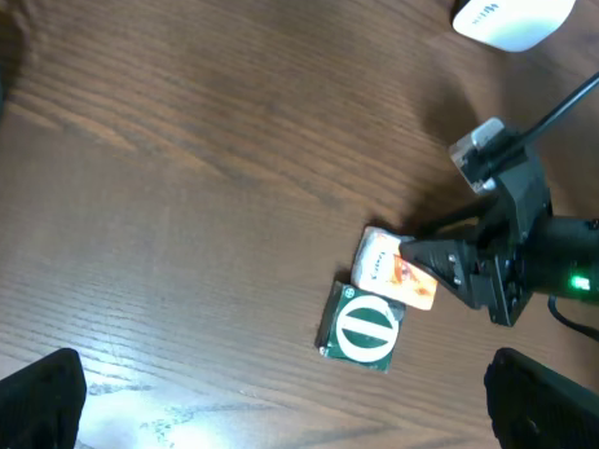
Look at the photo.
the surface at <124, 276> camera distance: 0.331 m
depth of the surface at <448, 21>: 0.416 m
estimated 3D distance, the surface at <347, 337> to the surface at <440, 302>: 0.109 m
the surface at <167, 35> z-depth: 0.345 m
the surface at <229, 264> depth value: 0.353 m
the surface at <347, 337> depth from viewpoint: 0.353 m
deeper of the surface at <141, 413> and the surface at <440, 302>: the surface at <440, 302>
